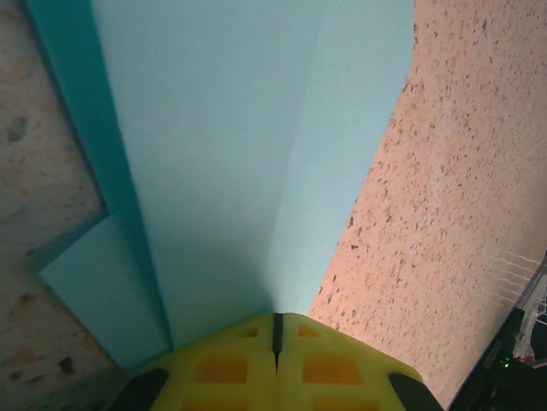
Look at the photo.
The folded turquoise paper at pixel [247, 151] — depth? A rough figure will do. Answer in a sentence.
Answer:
Looking through the camera, the folded turquoise paper at pixel [247, 151] is about 72 millimeters away.
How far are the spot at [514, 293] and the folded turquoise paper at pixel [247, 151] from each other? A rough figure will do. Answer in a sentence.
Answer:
Going straight from the spot at [514, 293] to the folded turquoise paper at pixel [247, 151] covers 433 millimeters.
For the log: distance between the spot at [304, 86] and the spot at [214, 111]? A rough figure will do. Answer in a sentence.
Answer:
The distance from the spot at [304, 86] to the spot at [214, 111] is 25 millimeters.
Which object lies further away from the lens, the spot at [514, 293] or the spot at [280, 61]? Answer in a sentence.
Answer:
Of the pair the spot at [514, 293] and the spot at [280, 61], the one farther out is the spot at [514, 293].
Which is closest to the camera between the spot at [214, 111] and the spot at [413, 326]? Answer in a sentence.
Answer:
Looking at the spot at [214, 111] and the spot at [413, 326], the camera sits closer to the spot at [214, 111].
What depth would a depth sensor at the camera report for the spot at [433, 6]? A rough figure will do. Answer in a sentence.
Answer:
Along the camera's viewing axis, the spot at [433, 6] is 107 millimeters out.
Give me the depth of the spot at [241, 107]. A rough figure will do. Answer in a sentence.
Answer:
The range from the camera to the spot at [241, 107] is 68 millimeters.
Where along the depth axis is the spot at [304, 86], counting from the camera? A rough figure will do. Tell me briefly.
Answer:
The depth of the spot at [304, 86] is 79 millimeters.
